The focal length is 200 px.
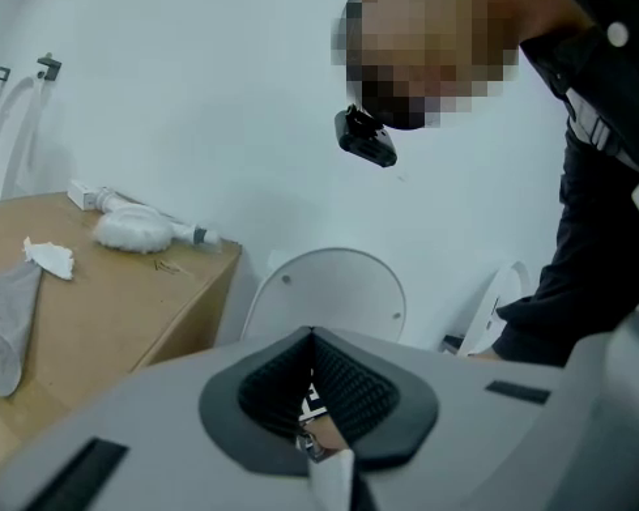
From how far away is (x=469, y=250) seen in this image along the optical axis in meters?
0.668

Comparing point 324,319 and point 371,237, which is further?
point 371,237

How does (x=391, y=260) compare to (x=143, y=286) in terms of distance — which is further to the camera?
(x=391, y=260)

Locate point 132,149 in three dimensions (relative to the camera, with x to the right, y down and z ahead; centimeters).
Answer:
(-59.6, -32.1, 41.7)

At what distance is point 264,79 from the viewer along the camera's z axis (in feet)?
1.358

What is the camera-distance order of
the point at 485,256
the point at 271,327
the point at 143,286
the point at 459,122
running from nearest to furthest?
the point at 143,286, the point at 271,327, the point at 459,122, the point at 485,256

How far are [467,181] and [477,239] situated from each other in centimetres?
23.5

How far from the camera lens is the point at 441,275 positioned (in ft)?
2.239

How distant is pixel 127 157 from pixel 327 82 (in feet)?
2.223

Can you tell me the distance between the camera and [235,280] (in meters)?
0.597

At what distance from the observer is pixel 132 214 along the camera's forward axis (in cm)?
32.1

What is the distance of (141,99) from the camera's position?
36.7 centimetres

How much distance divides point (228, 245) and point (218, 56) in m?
0.583

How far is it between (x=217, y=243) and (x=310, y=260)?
0.914 ft

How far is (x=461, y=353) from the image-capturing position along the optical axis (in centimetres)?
67.4

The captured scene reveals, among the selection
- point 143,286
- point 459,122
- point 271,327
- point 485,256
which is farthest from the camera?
point 485,256

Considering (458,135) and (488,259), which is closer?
(458,135)

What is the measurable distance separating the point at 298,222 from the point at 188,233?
302 mm

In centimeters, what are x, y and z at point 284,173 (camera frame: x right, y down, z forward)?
(-9.7, -22.9, 51.0)

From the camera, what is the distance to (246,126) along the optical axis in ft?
1.490

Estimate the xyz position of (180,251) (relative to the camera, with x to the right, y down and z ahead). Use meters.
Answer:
(-0.337, -0.002, 0.419)

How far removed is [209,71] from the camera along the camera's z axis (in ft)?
1.245

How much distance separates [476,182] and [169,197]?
3.411 feet
